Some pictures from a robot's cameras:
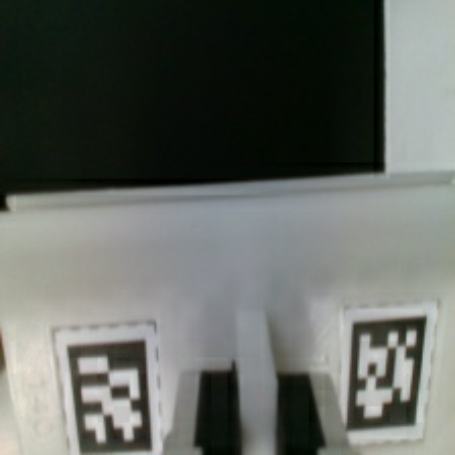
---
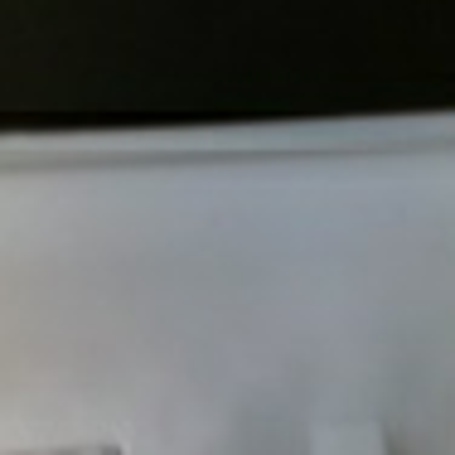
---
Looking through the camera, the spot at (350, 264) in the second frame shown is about 11 cm away.
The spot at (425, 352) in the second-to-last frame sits 8 cm from the camera.
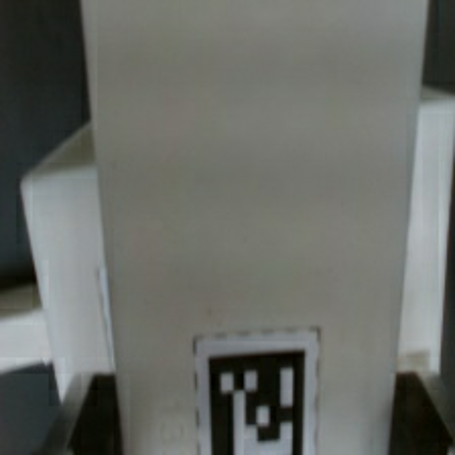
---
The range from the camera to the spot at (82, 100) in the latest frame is 21 cm.
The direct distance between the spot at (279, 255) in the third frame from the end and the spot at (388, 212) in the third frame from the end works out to 3 cm.
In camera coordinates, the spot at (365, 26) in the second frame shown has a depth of 14 cm.
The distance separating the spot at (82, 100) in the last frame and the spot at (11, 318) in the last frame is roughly 10 cm.
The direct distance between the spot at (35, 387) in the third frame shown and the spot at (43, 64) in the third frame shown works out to 14 cm.
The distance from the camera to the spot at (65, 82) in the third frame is 21 cm.
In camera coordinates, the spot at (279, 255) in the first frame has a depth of 8 cm.
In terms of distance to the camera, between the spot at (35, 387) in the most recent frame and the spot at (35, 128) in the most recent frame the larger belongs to the spot at (35, 387) in the most recent frame.
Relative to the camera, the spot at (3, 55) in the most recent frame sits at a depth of 21 cm.
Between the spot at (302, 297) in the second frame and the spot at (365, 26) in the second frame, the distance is 4 cm.
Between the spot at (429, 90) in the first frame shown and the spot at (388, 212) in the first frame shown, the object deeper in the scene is the spot at (429, 90) in the first frame shown.
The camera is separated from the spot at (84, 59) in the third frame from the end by 12 cm.
